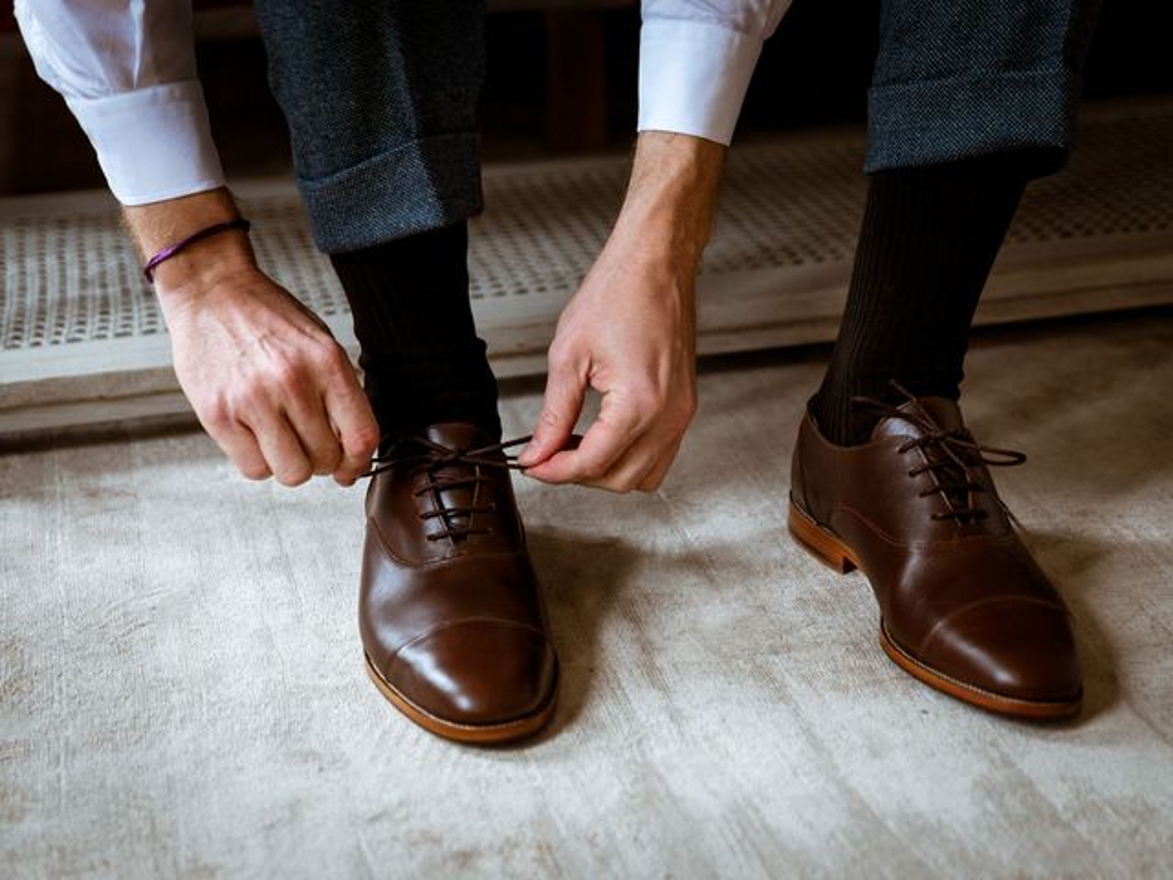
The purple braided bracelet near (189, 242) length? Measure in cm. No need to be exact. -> 6 centimetres
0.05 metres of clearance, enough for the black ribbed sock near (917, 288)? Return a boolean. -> False
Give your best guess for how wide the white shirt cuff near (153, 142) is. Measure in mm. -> 97 millimetres
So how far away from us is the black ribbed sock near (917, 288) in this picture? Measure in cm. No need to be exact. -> 118 centimetres
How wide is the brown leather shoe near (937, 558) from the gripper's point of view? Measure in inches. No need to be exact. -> 5 inches
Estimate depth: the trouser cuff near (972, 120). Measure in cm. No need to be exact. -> 113 centimetres
